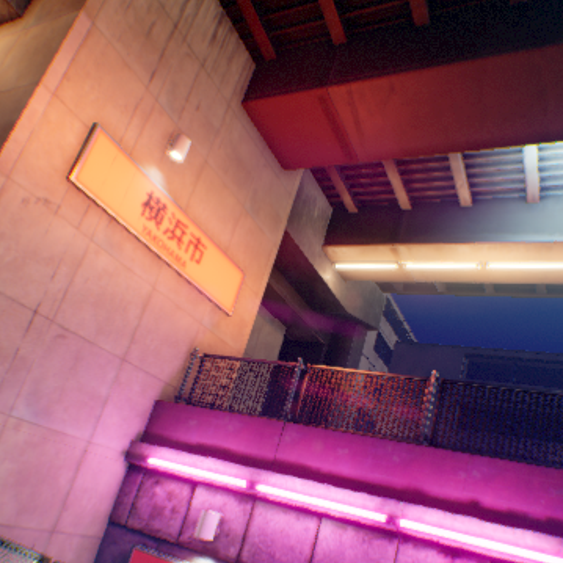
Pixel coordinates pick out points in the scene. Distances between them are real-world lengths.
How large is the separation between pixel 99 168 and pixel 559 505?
8380 mm

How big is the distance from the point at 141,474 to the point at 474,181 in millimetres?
11091

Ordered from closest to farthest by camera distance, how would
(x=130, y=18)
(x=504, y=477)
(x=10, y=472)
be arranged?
(x=504, y=477), (x=10, y=472), (x=130, y=18)

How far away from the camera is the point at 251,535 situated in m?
7.27

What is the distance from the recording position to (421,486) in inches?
258

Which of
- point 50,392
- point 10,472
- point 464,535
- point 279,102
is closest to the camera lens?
point 464,535

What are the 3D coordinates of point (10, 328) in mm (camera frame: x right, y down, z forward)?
(-3845, 740, 7454)

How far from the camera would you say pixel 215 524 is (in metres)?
7.35

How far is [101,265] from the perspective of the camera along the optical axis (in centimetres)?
879

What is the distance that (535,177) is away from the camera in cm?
1273

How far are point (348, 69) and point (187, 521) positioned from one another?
9.19 metres

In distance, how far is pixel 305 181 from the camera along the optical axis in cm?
1524

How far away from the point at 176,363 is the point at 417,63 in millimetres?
7383

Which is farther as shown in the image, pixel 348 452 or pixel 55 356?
pixel 55 356

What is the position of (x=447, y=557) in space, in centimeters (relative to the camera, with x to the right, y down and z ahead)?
(215, 357, 586)

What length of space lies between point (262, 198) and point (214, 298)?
10.2 feet

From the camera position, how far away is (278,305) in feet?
57.5

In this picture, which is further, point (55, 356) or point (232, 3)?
point (232, 3)

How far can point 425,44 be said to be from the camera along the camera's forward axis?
33.4 ft

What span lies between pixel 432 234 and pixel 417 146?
3694mm

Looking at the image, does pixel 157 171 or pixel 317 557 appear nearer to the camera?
pixel 317 557

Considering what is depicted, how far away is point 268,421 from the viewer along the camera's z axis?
325 inches

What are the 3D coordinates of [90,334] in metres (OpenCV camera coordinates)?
(-3.14, 0.95, 8.54)
